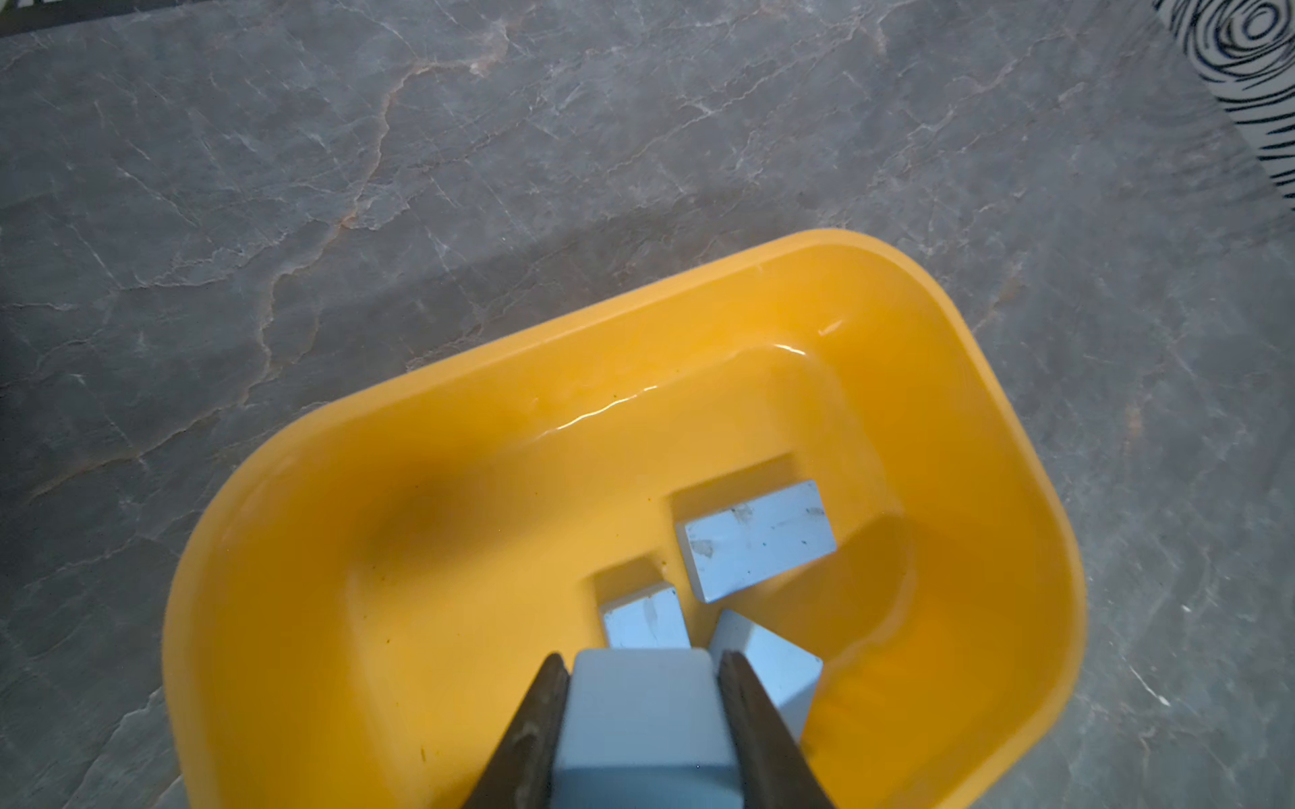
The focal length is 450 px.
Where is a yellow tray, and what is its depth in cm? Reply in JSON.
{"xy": [411, 546], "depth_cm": 16.7}
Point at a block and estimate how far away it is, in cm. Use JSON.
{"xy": [762, 537], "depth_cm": 17.9}
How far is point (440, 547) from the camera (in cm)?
16.9
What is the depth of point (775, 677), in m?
0.155
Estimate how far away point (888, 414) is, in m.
0.192
